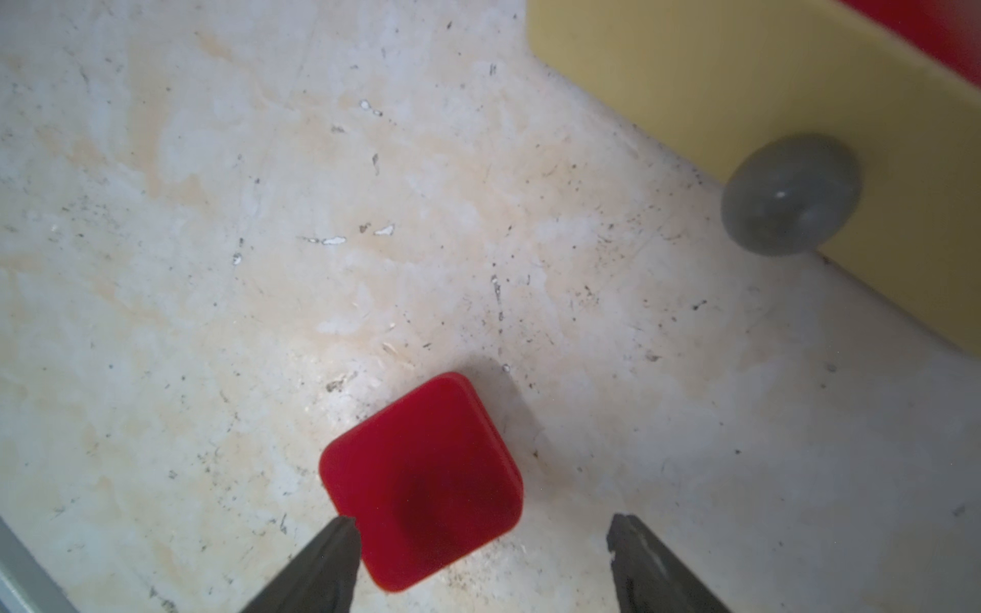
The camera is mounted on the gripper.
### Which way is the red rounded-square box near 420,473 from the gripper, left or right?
left

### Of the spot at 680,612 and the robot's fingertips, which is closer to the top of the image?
the robot's fingertips

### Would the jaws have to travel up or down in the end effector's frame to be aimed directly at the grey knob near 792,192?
up

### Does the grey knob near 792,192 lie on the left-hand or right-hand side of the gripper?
right

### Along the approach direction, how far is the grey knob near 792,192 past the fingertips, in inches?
around 0.9 inches

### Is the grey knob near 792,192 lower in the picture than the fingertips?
no

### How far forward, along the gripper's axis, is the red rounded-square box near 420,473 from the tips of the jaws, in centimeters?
around 1.7 centimeters

